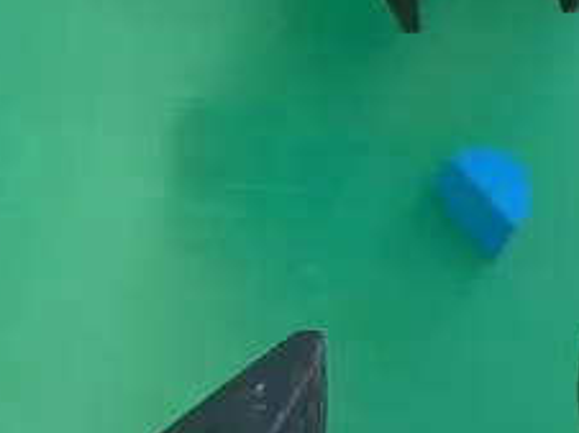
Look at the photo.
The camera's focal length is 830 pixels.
Q: Can you estimate how wide the blue block @ (485, 180) actually is, in centimetres? Roughly is fine. Reply in plain English.
A: Approximately 4cm.
Q: From where this photo was taken, how far away is the blue block @ (485, 180), in centimetres? Roughly is fine. Reply in plain English.
A: The camera is 32cm from the blue block @ (485, 180).
